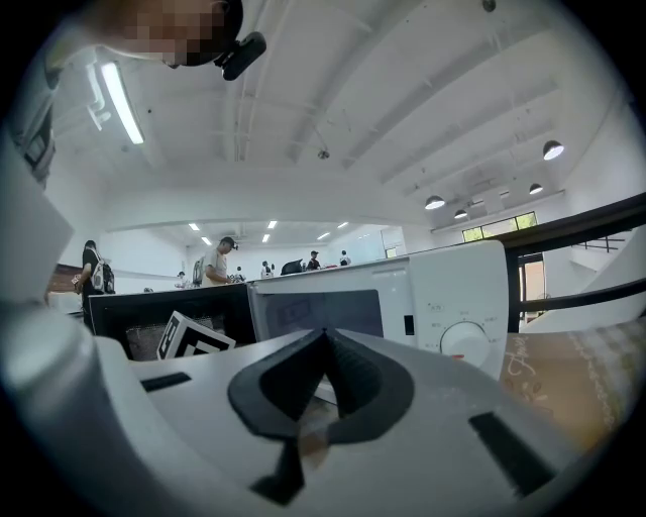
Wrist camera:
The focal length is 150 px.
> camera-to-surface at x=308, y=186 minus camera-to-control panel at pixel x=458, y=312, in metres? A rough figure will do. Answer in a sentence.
Along the depth axis, the surface at x=308, y=186 lies beyond the control panel at pixel x=458, y=312 by 3.3 metres.
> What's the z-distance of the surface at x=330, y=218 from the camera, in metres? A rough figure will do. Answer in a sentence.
The z-distance from the camera to the surface at x=330, y=218 is 3.6 metres.
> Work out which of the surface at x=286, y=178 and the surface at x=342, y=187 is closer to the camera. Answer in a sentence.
Measured from the camera, the closer of the surface at x=286, y=178 and the surface at x=342, y=187 is the surface at x=286, y=178.
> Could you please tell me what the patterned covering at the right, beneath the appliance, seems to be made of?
Fabric or a cloth-like material
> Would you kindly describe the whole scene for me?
A gripper with dark jaws is close to a white microwave-like appliance with a round dial, and a black-and-white patterned object sits near its dark opening. Behind it is a spacious white room with a high ceiling, hanging lamps and several people in the background. A person whose face is blurred leans in at the top left.
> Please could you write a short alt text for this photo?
Fisheye view from a gripper facing a white appliance with a dial in a large, bright room with people in the background.
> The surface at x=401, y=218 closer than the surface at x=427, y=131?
No.
